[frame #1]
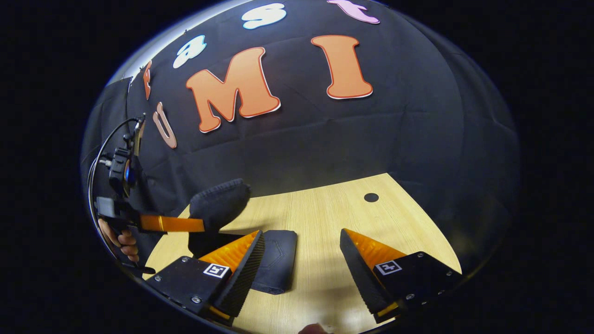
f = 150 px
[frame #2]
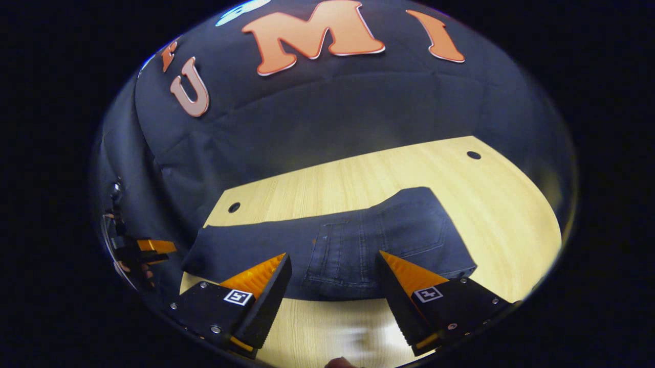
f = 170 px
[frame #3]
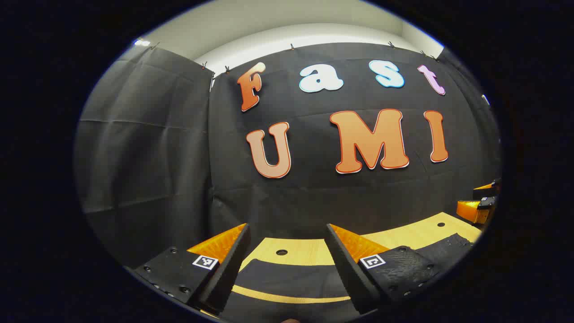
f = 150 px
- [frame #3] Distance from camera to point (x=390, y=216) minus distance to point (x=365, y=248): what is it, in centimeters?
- 46.7 cm
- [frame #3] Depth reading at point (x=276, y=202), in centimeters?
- 79.0 cm
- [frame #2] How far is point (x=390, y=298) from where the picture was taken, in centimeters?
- 9.4 cm
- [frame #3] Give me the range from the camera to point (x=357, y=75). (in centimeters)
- 52.9 cm
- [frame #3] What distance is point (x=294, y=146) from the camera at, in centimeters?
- 71.9 cm
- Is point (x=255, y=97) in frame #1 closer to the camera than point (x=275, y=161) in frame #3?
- yes
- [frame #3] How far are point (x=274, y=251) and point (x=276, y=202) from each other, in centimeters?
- 31.5 cm
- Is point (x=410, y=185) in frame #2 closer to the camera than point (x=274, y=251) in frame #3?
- yes
